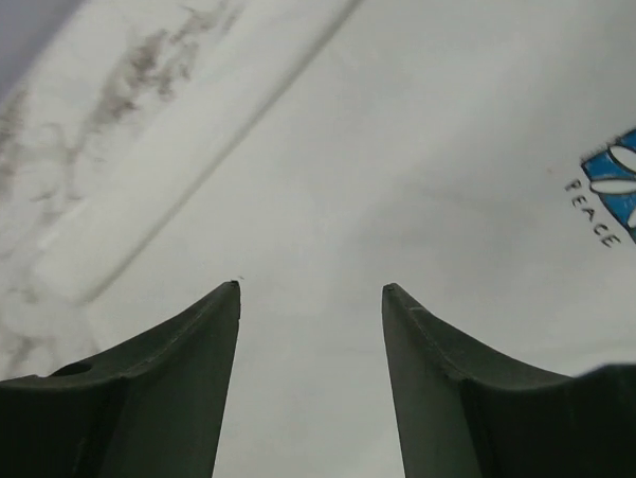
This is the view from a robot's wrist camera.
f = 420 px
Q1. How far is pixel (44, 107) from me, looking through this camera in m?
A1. 0.356 m

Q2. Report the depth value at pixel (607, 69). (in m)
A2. 0.264 m

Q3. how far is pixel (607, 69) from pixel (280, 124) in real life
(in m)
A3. 0.224 m

